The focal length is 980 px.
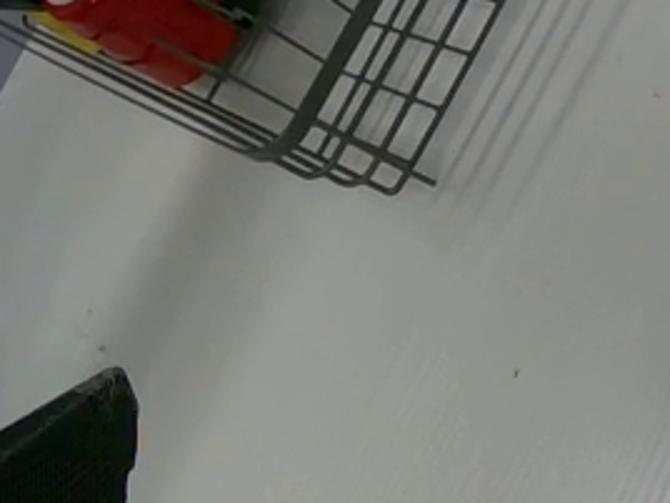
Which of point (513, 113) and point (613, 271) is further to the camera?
point (513, 113)

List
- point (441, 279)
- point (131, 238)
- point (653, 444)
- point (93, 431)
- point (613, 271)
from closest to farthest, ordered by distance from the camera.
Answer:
point (93, 431), point (653, 444), point (613, 271), point (441, 279), point (131, 238)

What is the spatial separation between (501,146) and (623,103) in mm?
63

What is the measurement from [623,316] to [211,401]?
0.237 meters

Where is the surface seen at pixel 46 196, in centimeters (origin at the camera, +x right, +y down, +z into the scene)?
(-19.9, -3.8, 70.3)

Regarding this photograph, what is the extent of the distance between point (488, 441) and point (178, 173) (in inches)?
11.23

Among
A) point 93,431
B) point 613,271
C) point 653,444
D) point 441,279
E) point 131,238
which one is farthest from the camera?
point 131,238

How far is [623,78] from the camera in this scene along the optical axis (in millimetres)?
432

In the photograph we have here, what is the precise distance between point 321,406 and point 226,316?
9.2 centimetres

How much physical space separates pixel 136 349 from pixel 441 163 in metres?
0.222

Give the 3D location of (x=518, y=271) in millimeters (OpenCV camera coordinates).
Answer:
(83, 9, 435)

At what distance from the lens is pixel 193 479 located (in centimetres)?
52.3

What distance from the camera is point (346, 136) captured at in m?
0.440

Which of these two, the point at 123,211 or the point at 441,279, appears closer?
the point at 441,279

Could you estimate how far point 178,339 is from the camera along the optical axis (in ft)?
1.854

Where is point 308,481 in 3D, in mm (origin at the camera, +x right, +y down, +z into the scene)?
(-12, 111, 474)

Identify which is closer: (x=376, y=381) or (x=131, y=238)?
(x=376, y=381)

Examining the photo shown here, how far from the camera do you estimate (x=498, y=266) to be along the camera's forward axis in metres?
0.443

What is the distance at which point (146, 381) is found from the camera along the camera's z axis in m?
0.573

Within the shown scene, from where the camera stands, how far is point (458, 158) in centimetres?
47.8

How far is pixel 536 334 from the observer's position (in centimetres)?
41.9

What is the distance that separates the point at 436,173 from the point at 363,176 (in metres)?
0.037

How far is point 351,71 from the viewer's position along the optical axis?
1.783 feet
